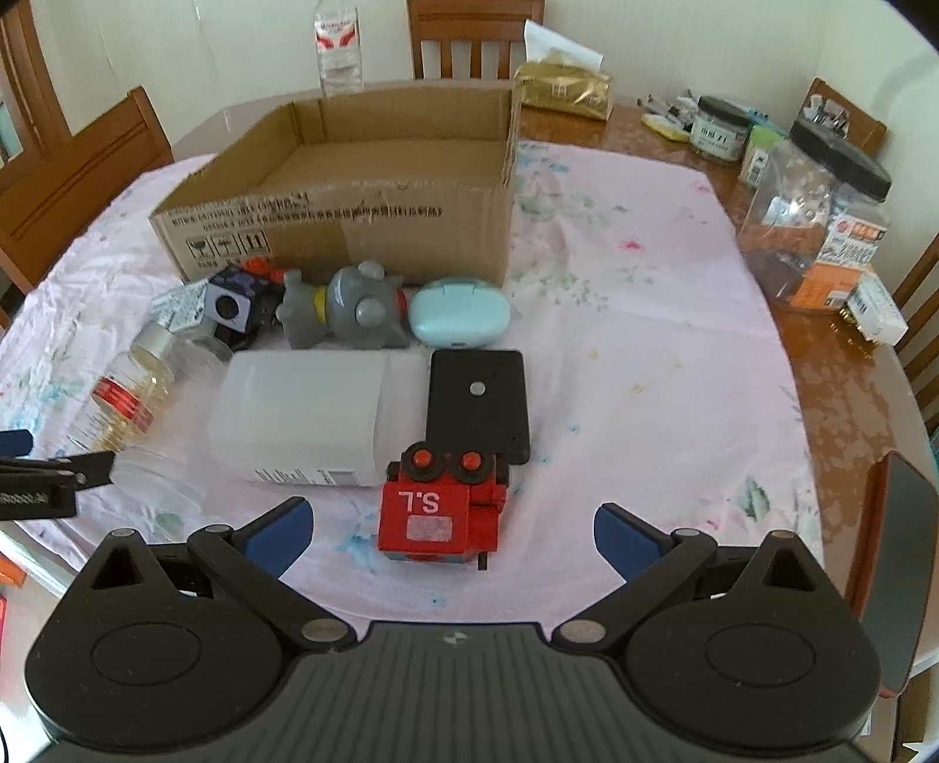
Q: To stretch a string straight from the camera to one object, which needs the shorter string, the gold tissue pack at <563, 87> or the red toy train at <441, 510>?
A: the red toy train
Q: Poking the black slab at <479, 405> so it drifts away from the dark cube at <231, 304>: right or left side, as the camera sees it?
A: left
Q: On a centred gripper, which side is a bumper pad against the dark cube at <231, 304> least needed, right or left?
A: right
